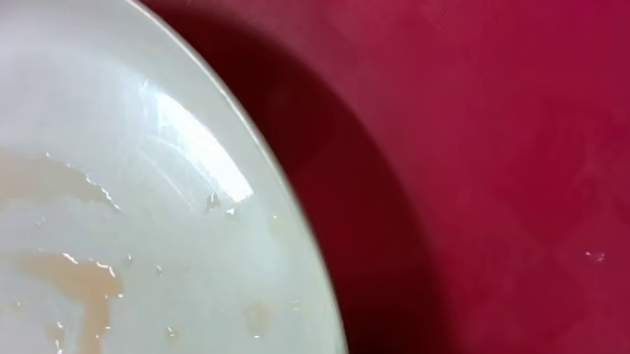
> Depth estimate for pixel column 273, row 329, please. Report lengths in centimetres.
10.4 cm
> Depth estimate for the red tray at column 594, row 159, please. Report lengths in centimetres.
8.1 cm
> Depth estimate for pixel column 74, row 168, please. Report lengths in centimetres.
12.3 cm
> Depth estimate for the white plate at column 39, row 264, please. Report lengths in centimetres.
12.9 cm
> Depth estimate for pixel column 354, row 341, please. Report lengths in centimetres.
9.8 cm
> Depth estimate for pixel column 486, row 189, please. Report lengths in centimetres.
8.7 cm
